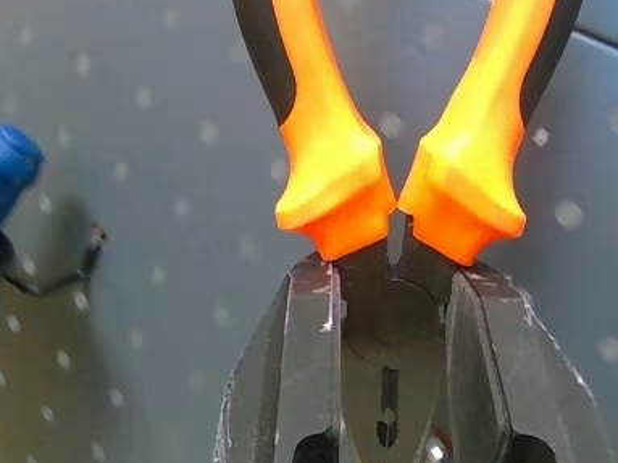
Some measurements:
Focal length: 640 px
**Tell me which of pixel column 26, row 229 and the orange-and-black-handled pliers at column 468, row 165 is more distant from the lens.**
Pixel column 26, row 229.

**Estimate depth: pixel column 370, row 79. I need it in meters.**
0.168 metres.

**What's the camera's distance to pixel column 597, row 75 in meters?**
0.144 metres.

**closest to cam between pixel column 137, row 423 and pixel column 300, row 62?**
Pixel column 300, row 62.

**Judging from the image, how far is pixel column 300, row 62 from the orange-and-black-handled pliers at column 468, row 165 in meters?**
0.029 metres.

